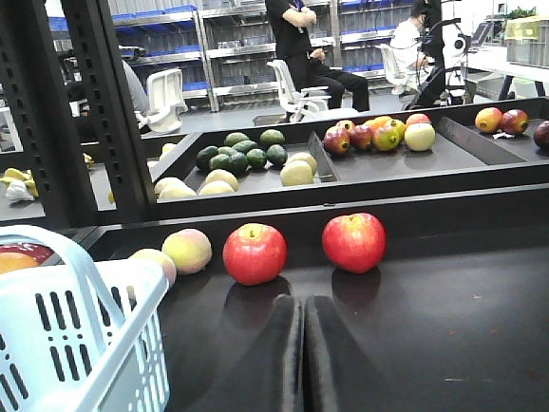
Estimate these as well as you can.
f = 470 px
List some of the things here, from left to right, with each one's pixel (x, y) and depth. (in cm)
- green avocado: [234, 138], 151.1 cm
- red apple: [255, 253], 68.3 cm
- red apple: [335, 140], 134.9 cm
- red apple: [348, 124], 147.0 cm
- red apple: [355, 243], 68.5 cm
- red apple: [360, 137], 137.5 cm
- red apple: [417, 118], 144.7 cm
- red apple: [487, 121], 139.7 cm
- dark red apple: [513, 121], 133.7 cm

